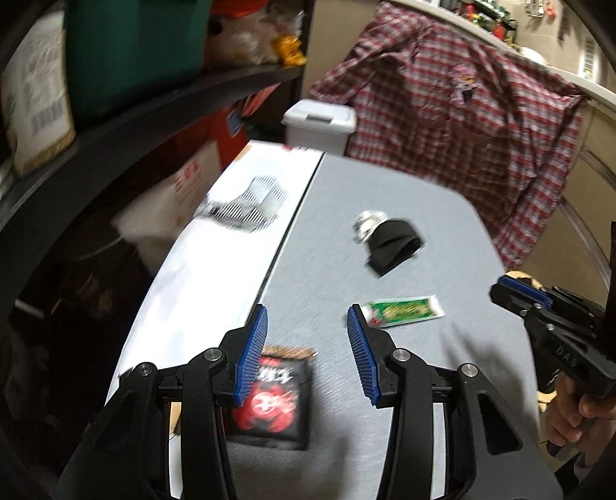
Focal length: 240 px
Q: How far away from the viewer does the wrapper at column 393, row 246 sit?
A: 25.0 cm, roughly.
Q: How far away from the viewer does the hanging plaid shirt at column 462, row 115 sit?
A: 55.5 cm, roughly.
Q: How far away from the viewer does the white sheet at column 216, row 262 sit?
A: 23.6 cm, roughly.
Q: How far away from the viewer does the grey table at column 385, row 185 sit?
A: 40.4 cm, roughly.
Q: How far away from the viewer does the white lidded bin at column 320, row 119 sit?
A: 53.6 cm, roughly.
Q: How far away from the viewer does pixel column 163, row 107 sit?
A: 15.8 cm, roughly.
